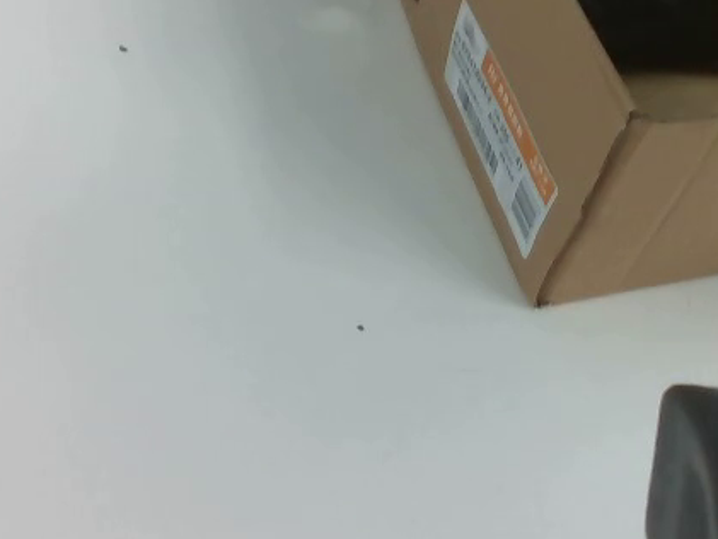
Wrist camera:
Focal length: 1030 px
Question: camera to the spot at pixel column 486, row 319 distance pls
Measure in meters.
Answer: Around 0.436 m.

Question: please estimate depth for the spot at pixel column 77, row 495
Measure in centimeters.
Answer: Maybe 37.5 cm.

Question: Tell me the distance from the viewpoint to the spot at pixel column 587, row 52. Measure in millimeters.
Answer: Looks like 353 mm.

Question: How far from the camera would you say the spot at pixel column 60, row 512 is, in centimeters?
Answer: Roughly 37.1 cm from the viewpoint.

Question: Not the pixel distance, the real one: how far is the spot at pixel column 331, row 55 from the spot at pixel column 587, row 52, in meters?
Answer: The distance is about 0.183 m.

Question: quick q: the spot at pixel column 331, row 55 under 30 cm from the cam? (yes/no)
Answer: no

